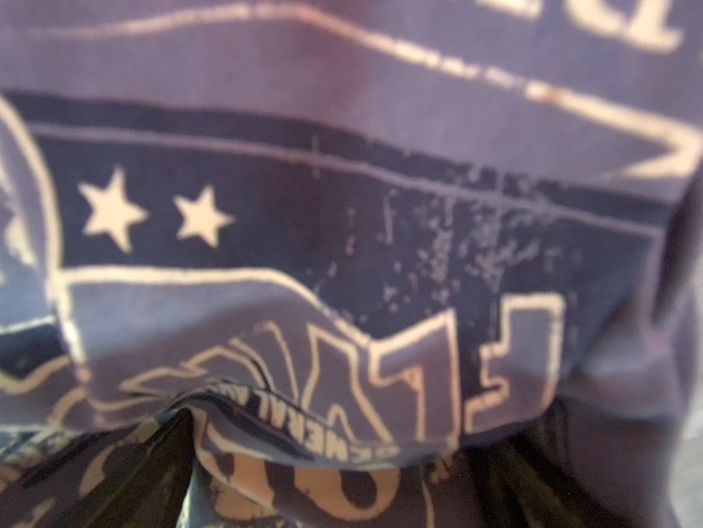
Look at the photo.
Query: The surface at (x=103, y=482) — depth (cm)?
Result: 6.1cm or so.
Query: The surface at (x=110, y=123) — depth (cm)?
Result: 4.2cm or so.
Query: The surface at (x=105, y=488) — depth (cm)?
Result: 6.0cm or so.
